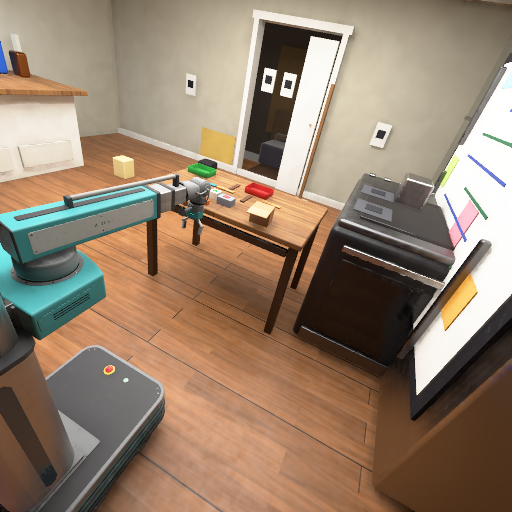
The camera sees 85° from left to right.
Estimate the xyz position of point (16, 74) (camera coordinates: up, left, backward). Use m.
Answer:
(2.117, 2.793, -3.264)

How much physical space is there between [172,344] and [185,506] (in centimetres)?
82.0

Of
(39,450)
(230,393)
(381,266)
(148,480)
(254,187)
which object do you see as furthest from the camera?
(254,187)

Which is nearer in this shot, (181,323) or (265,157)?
(181,323)

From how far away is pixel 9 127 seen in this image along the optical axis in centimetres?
291.5

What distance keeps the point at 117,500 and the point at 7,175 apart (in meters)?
3.44

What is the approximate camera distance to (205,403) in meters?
1.52

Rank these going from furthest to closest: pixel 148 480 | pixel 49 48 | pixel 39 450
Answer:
pixel 49 48 > pixel 148 480 > pixel 39 450

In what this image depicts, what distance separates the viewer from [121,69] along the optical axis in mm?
4875

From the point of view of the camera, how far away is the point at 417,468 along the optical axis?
1155mm

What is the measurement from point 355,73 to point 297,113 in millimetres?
833

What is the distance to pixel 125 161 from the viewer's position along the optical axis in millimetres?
3593

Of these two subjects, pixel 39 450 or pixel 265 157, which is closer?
pixel 39 450

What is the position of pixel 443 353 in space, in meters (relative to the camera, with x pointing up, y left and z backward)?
(-0.394, -0.758, -1.131)

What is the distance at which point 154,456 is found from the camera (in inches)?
50.53

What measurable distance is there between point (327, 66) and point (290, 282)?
9.366ft

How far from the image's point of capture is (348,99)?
367.2 cm

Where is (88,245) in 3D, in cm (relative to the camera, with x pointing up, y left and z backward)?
(9.2, 146.2, -244.3)

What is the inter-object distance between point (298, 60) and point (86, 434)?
5.88 metres

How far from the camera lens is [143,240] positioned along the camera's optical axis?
8.724ft

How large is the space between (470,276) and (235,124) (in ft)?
13.56

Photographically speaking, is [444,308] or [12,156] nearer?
[444,308]

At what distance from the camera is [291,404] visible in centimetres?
160.9
